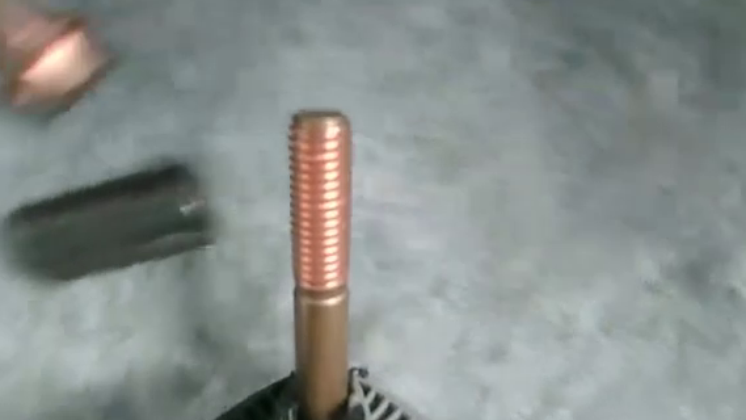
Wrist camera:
closest to cam between the bolt and the dark sleeve?
Answer: Comparing the bolt with the dark sleeve, the nearer to the camera is the bolt.
How wide is the dark sleeve where the fingers would close on it? In m, please. No need to be exact.
Answer: A grasp on the dark sleeve requires a jaw opening of about 0.02 m.
The length of the dark sleeve is what? In m, please. No need to be exact.
Answer: Taking its longest dimension, the dark sleeve measures about 0.04 m.
Give the 3D distance separating the dark sleeve at [105, 221] and the bolt at [319, 247]. In m, please. No need to be exact.
Answer: The direct distance between the dark sleeve and the bolt works out to 0.05 m.
